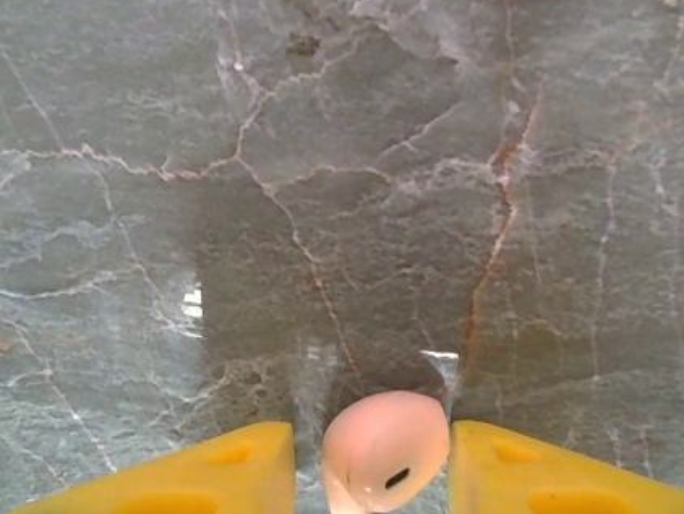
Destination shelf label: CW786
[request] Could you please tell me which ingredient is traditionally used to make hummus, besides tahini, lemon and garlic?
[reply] Chickpeas
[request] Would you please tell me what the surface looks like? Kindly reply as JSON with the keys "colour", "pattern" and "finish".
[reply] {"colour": "grey", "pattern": "marbled with white and rusty-brown veins", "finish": "shiny"}
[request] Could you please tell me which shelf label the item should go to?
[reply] The item should go to the shelf labelled CW786.
[request] Looking at this photo, what's the depth of the grey marbled worktop at pixel (493, 70), in centimetres? No need to be exact. Reply in plain English.
[reply] Its depth is about 7 centimeters.
[request] Could you estimate how far the pink earbud at pixel (380, 464) is from the camera, in centimetres? No need to be exact. Reply in plain English.
[reply] The depth is 9 centimeters.
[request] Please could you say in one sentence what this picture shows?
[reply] The picture shows a pale pink earbud-like object between two yellow gripper fingers, against a grey marbled surface.
[request] Calculate the distance from the pink earbud at pixel (380, 464) to the grey marbled worktop at pixel (493, 70). (Unit: centimetres) No need to be exact. Reply in plain English.
[reply] That's roughly 5 centimeters.
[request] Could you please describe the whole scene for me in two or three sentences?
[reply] A small, glossy pale pink object that looks like an earbud, with a dark oval slot, sits between two yellow gripper fingers at the bottom of the view. Behind it is a grey, stone-like surface crossed by white and rusty-brown veins, with a few bright reflections. Nothing else is resting on the surface.
